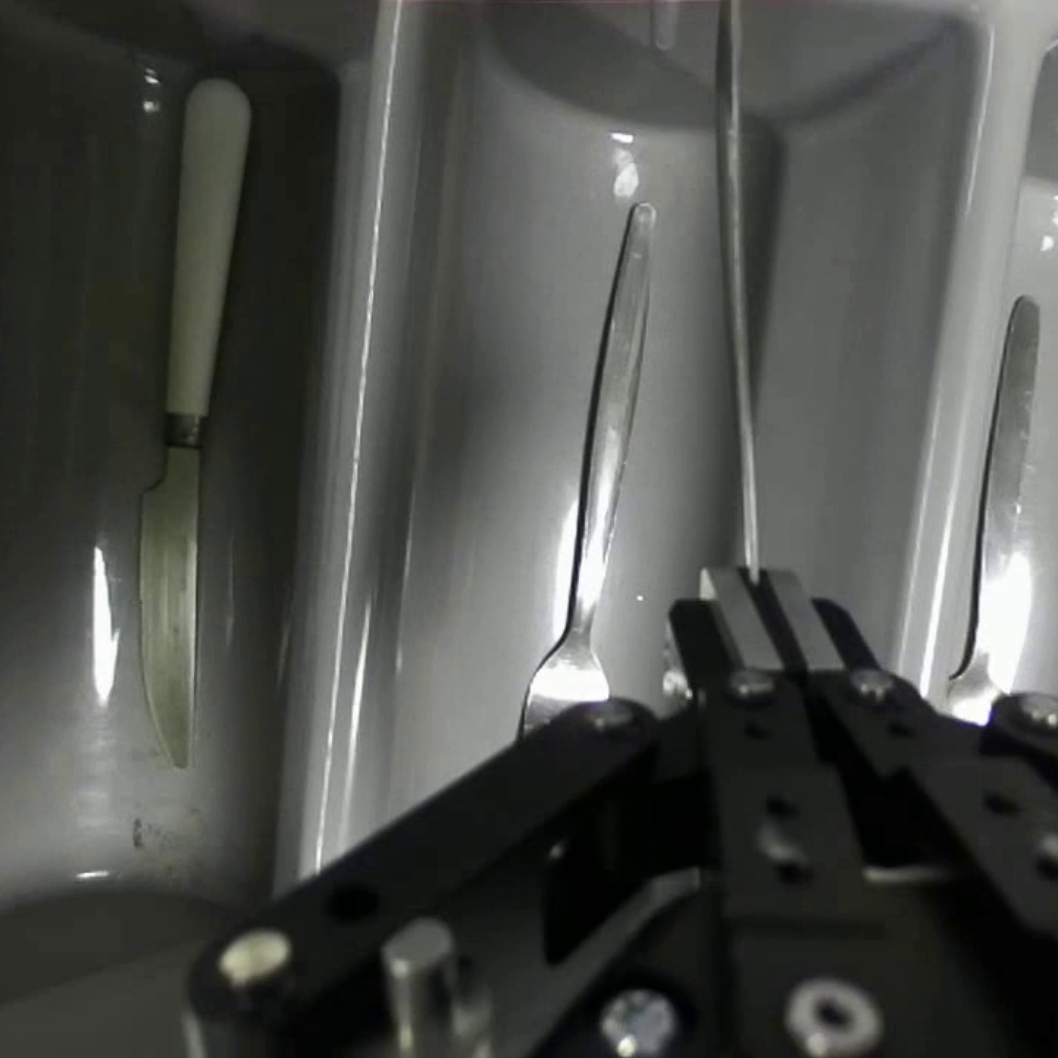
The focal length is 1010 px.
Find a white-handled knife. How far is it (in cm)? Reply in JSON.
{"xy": [216, 134], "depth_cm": 28.5}
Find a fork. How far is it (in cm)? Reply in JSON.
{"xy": [569, 666], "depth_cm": 30.8}
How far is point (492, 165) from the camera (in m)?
0.29
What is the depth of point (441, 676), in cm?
30.6
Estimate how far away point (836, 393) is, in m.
0.26
